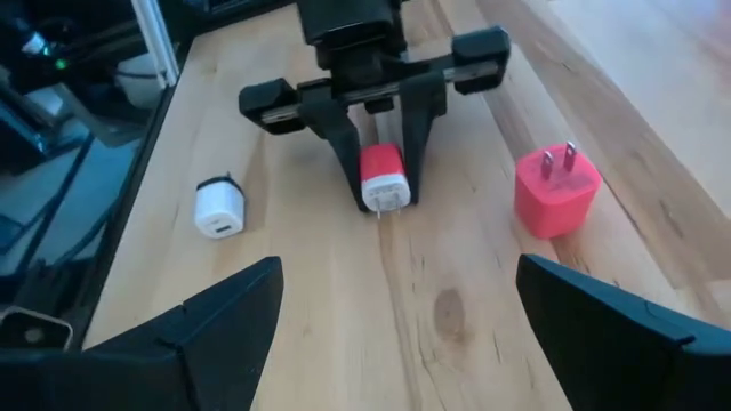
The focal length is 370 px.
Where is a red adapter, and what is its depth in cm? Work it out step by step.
Location: (556, 187)
Opposite edges: (514, 204), (600, 176)
Apparent span = √((600 − 514)² + (204 − 176)²) = 90 px
Actual span ≈ 4.6 cm
Depth = focal length × actual span / apparent span = 370 × 4.6 / 90 = 18.9 cm
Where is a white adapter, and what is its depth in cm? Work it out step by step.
Location: (219, 193)
Opposite edges: (219, 177), (219, 238)
Apparent span = 238 − 177 = 61 px
Actual span ≈ 4.4 cm
Depth = focal length × actual span / apparent span = 370 × 4.4 / 61 = 26.7 cm
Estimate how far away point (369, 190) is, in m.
0.237
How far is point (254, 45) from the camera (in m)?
0.443
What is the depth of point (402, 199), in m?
0.240
